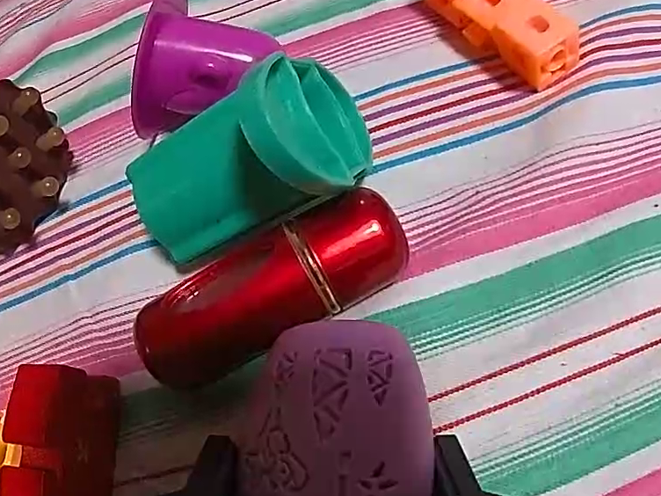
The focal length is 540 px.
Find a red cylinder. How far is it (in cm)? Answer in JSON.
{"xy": [271, 280], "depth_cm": 12.9}
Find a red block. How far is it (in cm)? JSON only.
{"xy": [60, 448], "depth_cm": 12.1}
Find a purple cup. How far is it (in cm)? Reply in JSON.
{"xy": [191, 60], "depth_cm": 15.4}
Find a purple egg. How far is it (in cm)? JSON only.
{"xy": [332, 483], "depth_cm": 9.6}
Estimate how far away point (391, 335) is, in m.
0.12
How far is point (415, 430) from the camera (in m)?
0.10
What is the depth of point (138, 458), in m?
0.14
